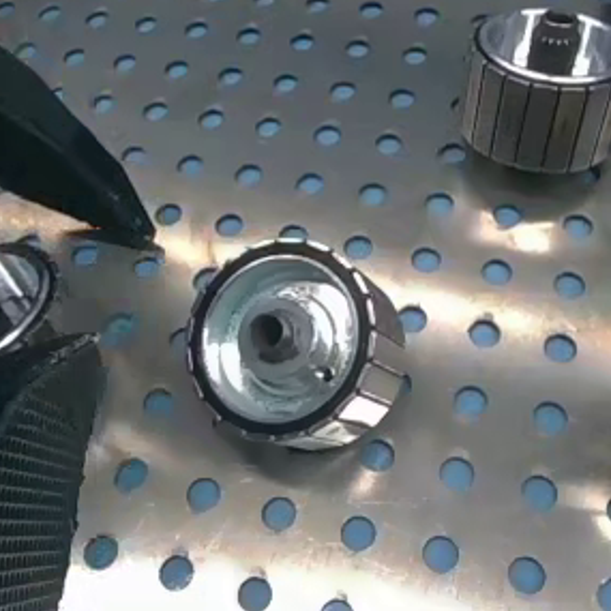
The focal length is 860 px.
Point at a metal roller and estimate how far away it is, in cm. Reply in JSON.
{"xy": [552, 71], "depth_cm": 18.8}
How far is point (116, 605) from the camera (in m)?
0.159
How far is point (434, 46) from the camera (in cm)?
23.3
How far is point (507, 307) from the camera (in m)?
0.186
